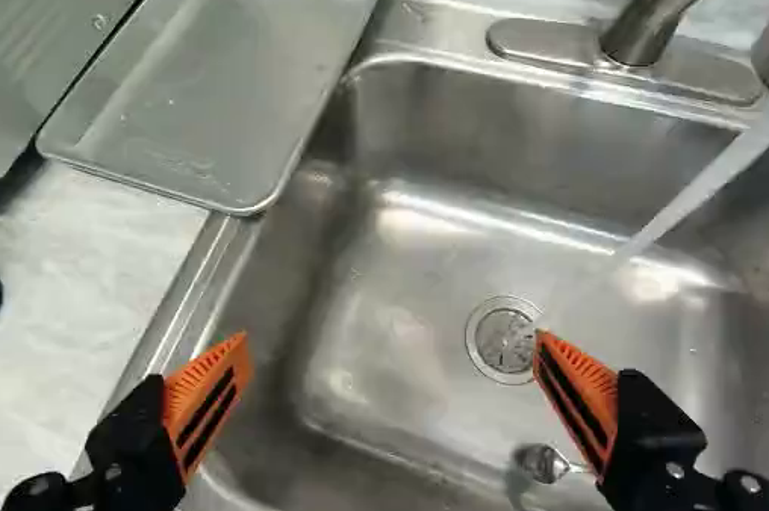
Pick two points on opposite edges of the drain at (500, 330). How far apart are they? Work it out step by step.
Physical size ≈ 11.0 cm
Opposite edges: (495, 380), (505, 296)
Size in pixels = √((505 − 495)² + (380 − 296)²) = 85 px
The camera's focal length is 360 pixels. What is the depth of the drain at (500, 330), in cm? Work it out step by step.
Depth = focal length × physical size / size in pixels = 360 × 11.0 / 85 = 46.6 cm
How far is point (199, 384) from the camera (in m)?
0.136
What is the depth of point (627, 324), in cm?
46.1
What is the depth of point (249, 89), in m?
0.350
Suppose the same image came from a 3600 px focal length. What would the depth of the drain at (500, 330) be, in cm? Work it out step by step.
Depth = focal length × physical size / size in pixels = 3600 × 11.0 / 85 = 465.9 cm
